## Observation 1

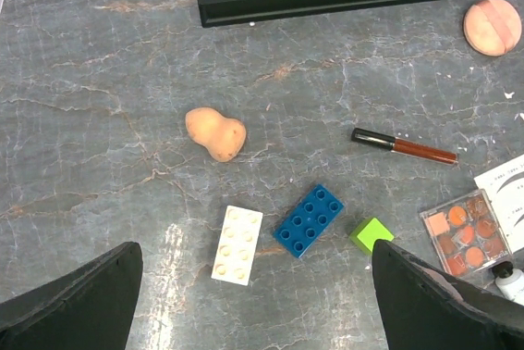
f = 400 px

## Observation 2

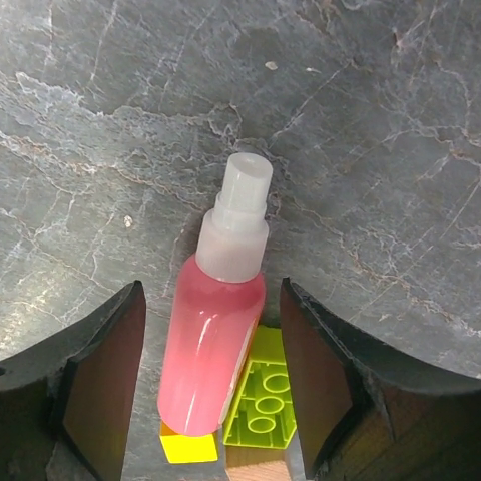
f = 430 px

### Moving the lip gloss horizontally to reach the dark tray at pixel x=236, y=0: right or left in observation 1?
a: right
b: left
b

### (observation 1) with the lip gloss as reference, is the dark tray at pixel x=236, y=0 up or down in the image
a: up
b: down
a

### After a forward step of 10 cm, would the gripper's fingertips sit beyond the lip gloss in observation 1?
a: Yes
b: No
b

